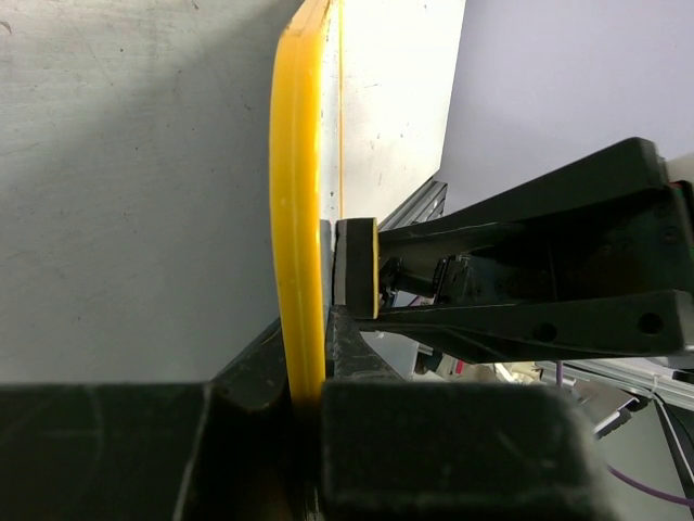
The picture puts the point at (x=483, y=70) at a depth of 70.0 centimeters.
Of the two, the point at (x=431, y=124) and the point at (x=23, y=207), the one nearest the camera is the point at (x=23, y=207).
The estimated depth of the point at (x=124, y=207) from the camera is 17.5 centimeters.
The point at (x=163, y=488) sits 3.3 centimeters from the camera.
